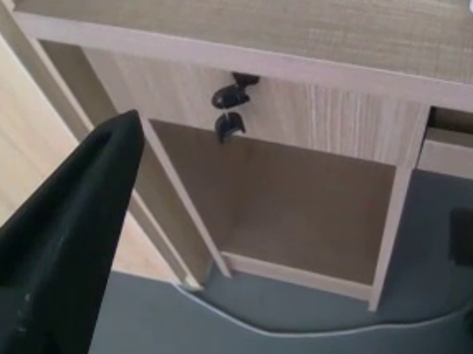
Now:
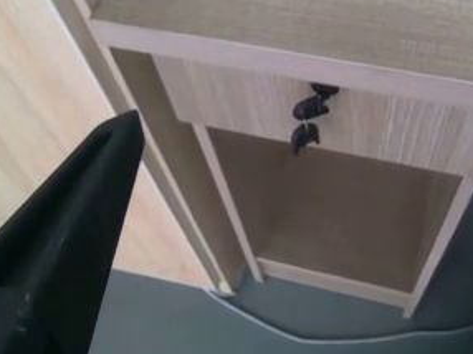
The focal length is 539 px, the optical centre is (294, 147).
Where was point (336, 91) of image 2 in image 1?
[256, 80]
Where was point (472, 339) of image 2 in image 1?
[436, 333]
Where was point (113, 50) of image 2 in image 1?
[42, 42]
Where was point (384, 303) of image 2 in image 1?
[349, 296]
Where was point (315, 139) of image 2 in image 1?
[240, 128]
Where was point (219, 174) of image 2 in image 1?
[169, 167]
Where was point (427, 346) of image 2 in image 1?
[391, 339]
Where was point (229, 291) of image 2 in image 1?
[196, 286]
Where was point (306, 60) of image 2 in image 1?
[218, 49]
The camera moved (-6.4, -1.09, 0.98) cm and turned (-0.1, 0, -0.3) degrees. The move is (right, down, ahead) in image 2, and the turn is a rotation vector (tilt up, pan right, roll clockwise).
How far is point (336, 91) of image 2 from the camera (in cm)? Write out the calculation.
Match in image 1: (256, 80)
Lens distortion: small
With the camera's turn undone = (256, 80) rotated by (0.1, 0, 0.3) degrees = (256, 79)
Shift in x = 256 − 336 = -80 px
Pixels from centre = 256 − 294 = -38 px
Depth = (focal length × move right − pixels from centre × move ahead) ÷ shift = (539 × (-6.4) − (-38) × 0.98) ÷ (-80) = (-3449.6 − (-37.24)) ÷ (-80) = -3412.36 ÷ (-80) = 42.7 cm
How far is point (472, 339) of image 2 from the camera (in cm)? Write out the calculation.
Match in image 1: (436, 333)
Lens distortion: small
With the camera's turn undone = (436, 333) rotated by (0.1, 0, 0.3) degrees = (435, 333)
Shift in x = 435 − 472 = -37 px
Pixels from centre = 435 − 294 = 141 px
Depth = (focal length × move right − pixels from centre × move ahead) ÷ shift = (539 × (-6.4) − 141 × 0.98) ÷ (-37) = (-3449.6 − 138.18) ÷ (-37) = -3587.78 ÷ (-37) = 97.0 cm
